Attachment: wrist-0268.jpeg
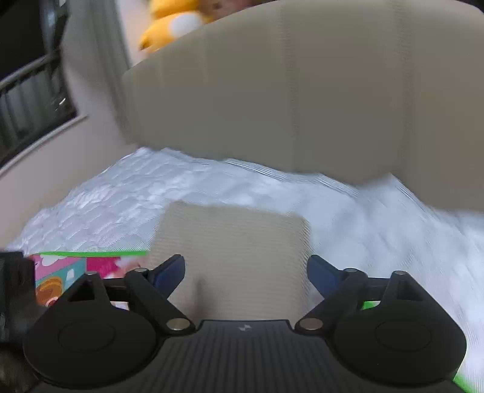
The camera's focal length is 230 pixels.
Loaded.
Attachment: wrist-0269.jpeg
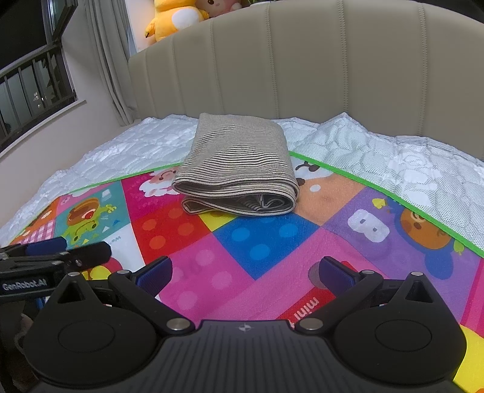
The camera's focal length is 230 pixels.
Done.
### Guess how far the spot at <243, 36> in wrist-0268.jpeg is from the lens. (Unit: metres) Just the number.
0.328

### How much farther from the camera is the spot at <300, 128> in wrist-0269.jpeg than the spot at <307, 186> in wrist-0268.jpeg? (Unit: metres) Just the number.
0.130

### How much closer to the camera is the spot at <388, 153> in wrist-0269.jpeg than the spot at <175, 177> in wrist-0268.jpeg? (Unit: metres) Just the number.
0.153

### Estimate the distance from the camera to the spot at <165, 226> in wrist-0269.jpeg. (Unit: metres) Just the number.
0.305

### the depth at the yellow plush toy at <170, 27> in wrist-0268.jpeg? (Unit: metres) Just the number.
0.602

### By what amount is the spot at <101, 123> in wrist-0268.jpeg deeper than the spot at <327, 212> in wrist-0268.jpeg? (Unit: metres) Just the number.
0.977

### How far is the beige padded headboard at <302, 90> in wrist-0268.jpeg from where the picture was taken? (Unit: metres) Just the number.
0.325

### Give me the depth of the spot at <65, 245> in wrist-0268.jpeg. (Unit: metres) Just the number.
0.376

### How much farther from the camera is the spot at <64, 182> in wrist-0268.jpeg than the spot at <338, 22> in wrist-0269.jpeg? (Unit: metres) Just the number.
0.855

